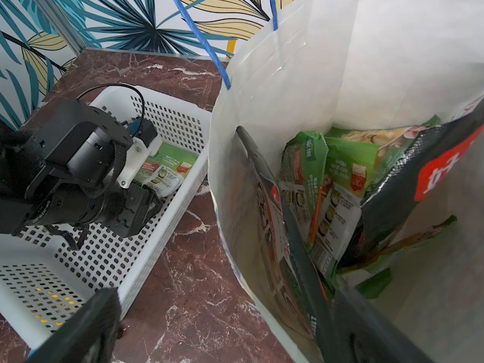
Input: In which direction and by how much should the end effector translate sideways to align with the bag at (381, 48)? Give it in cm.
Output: right: 17.3
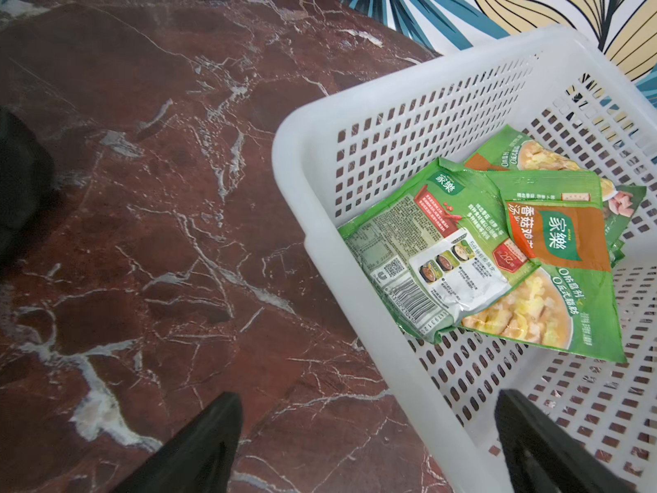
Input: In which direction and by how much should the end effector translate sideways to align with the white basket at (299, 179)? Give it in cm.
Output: left: 3.3
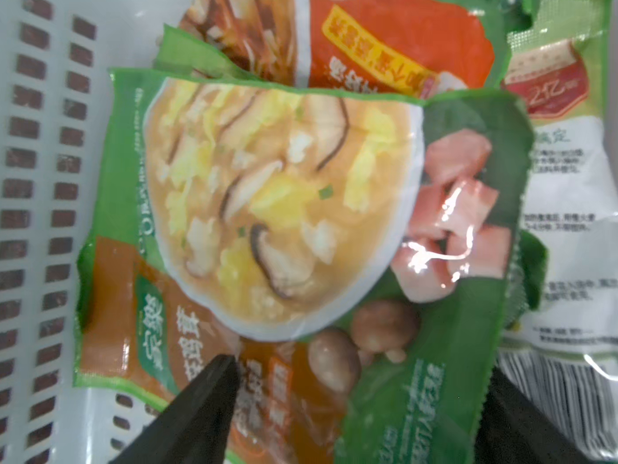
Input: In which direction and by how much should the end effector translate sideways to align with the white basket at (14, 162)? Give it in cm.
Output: left: 12.1
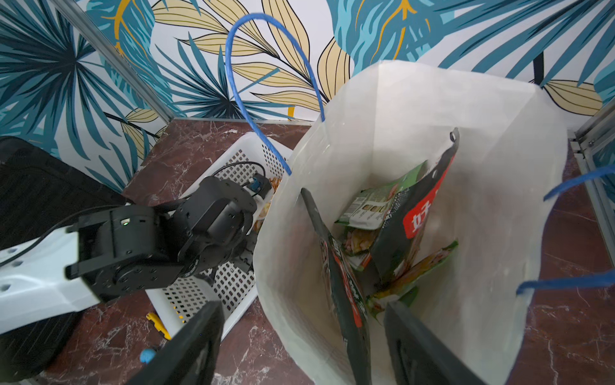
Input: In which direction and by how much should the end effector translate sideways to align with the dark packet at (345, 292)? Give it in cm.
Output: right: 3.6
